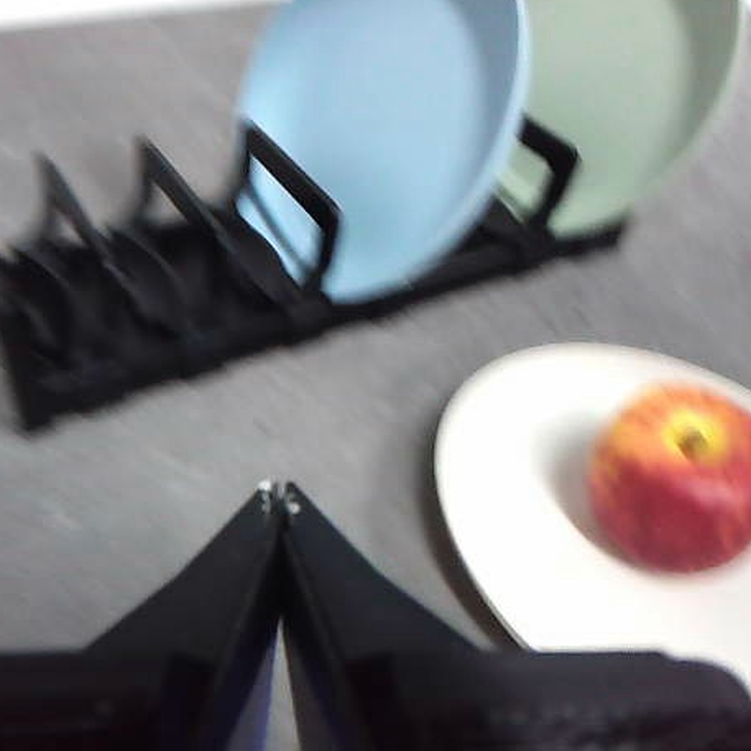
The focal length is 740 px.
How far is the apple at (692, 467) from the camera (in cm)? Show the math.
Physical span ≈ 7.7 cm
Endpoints: (621, 551), (743, 409)
Apparent span = √((743 - 621)² + (551 - 409)²) = 187 px
Depth = focal length · physical span / apparent span = 740 · 7.7 / 187 = 30.5 cm
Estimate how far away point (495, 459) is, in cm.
37.0
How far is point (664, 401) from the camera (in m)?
0.317
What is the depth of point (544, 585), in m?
0.318
